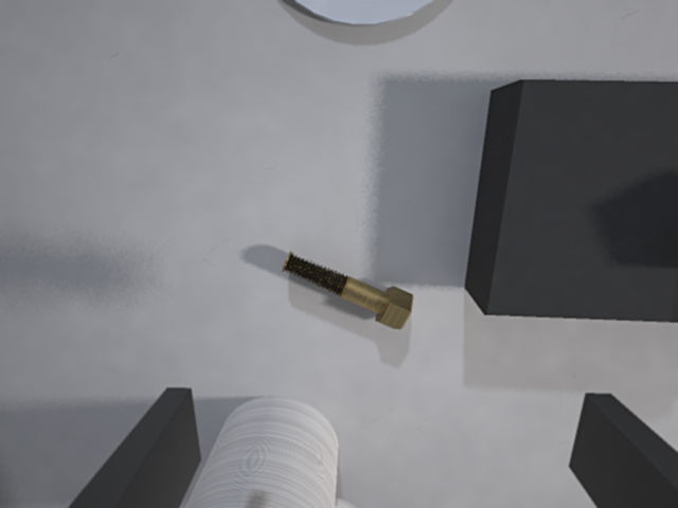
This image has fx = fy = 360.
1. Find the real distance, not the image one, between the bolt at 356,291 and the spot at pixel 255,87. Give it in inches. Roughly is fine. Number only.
4
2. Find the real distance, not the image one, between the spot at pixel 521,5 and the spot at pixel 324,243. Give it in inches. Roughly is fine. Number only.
5
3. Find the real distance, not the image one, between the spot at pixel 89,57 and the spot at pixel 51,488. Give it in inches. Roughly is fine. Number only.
11
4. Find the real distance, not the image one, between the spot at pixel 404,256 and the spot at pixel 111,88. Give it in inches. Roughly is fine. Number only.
6
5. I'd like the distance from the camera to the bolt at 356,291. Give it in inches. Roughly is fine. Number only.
7
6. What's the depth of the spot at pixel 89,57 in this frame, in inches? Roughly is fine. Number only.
7
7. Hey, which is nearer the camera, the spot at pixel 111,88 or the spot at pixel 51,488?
spot at pixel 111,88
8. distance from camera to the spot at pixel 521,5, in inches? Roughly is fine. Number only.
6
